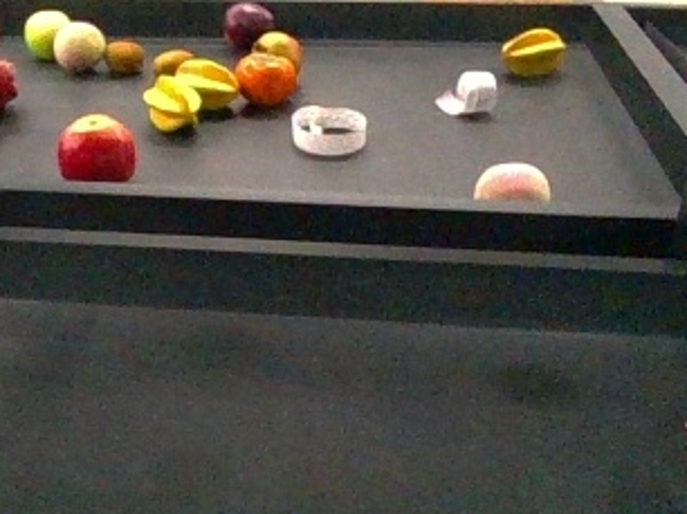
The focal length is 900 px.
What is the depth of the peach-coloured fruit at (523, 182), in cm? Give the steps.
Real size ≈ 7.5 cm
Opposite edges: (477, 182), (548, 182)
Size in the image = 548 − 477 = 71 px
Depth = focal length × real size / size in the image = 900 × 7.5 / 71 = 95.1 cm
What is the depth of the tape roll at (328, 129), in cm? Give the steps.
Real size ≈ 9.8 cm
Opposite edges: (290, 132), (367, 132)
Size in the image = 367 − 290 = 77 px
Depth = focal length × real size / size in the image = 900 × 9.8 / 77 = 114.5 cm
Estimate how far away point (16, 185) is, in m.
0.938
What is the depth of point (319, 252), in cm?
81.9
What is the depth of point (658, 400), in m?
0.728
